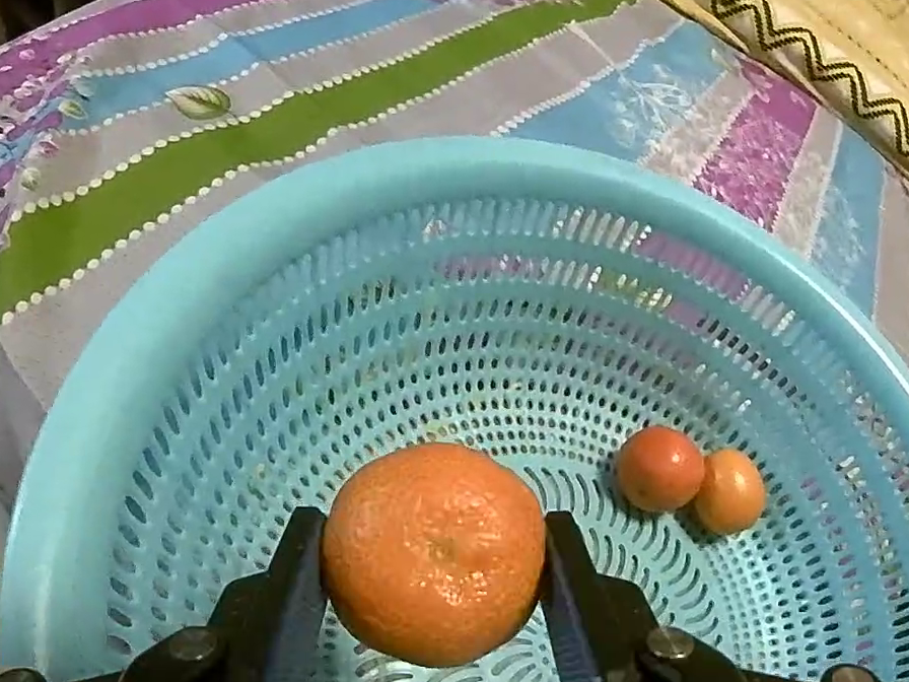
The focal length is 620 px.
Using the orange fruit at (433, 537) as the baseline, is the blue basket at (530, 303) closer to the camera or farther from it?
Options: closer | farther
farther
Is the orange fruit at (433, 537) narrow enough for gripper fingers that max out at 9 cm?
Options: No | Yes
Yes
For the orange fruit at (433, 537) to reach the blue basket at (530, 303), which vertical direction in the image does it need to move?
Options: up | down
up
